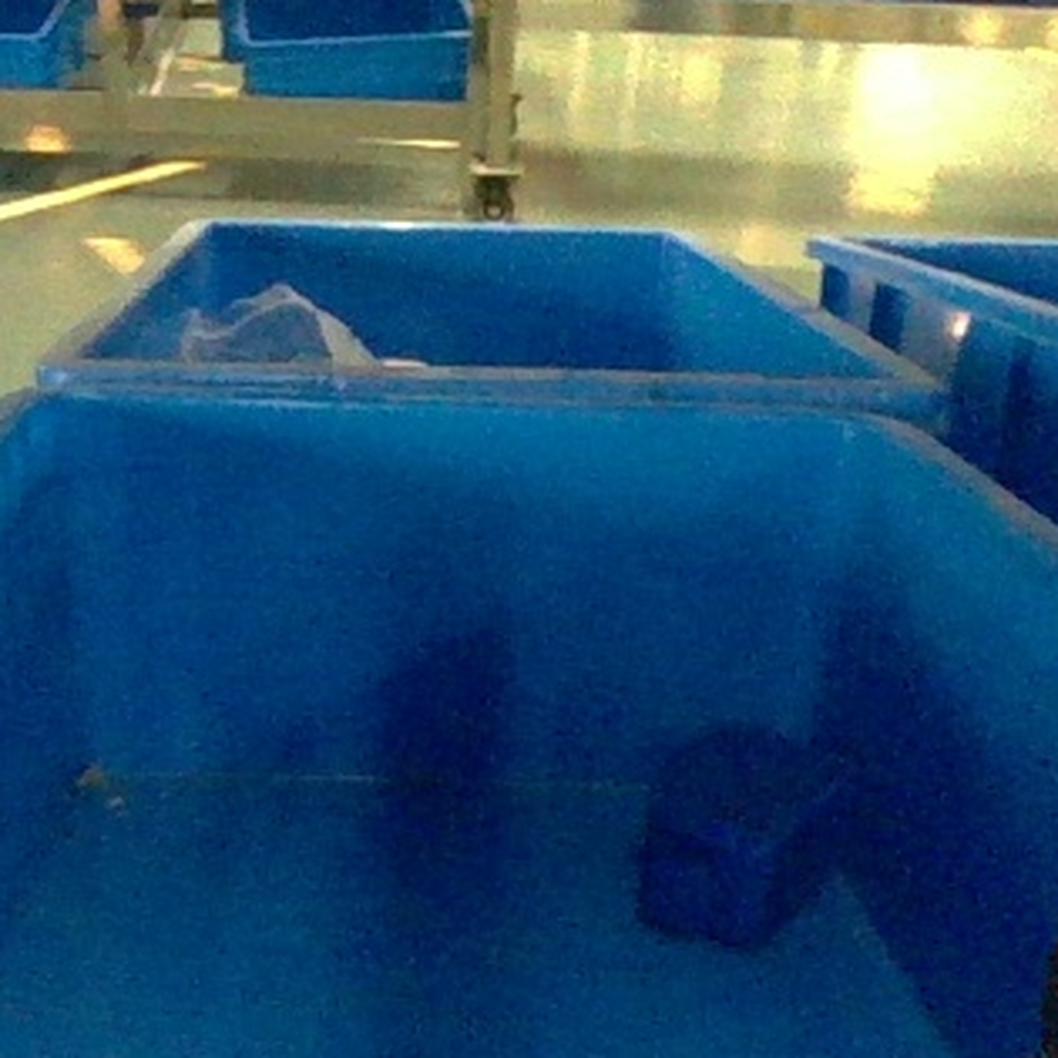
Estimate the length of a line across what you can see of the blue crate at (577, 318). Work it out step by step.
True size ≈ 34.1 cm
Opposite edges: (122, 300), (847, 329)
Size in the image = √((847 - 122)² + (329 - 300)²) = 726 px
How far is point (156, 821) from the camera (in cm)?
51.0
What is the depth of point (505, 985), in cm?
43.6
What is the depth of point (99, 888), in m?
0.47
